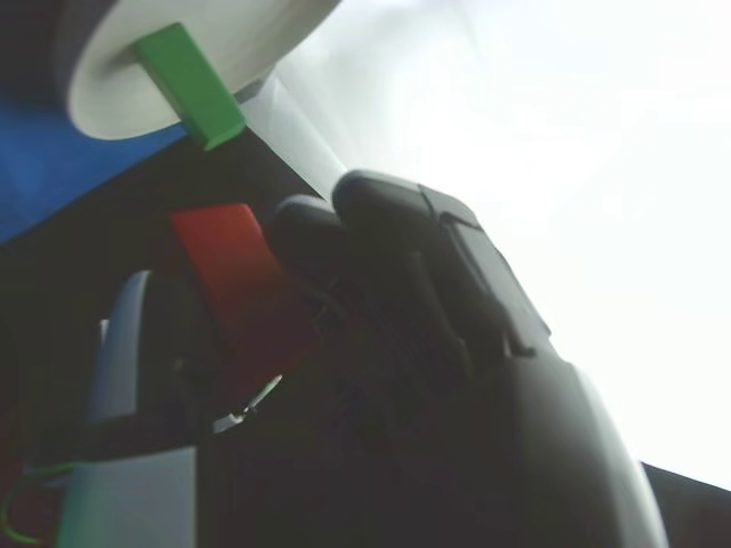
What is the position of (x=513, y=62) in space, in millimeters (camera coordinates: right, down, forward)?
(105, -197, 321)

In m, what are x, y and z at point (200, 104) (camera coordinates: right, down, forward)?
(-0.107, -0.106, 0.211)

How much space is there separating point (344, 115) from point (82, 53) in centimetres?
33.6

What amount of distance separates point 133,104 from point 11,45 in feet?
0.284

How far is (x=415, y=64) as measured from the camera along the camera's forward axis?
360 mm

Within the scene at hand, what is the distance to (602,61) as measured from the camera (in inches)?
11.43

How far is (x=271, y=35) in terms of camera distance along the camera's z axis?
0.274 meters

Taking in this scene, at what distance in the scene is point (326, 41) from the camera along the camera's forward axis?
0.377 meters

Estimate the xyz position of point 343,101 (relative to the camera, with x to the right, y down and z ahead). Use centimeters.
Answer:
(-5.4, -21.4, 42.2)

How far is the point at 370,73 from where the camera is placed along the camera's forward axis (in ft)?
1.262

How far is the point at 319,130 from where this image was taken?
46.7cm

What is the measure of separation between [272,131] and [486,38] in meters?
0.277

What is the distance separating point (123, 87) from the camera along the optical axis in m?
0.214

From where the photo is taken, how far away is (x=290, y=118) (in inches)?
18.18

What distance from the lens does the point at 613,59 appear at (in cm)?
28.6
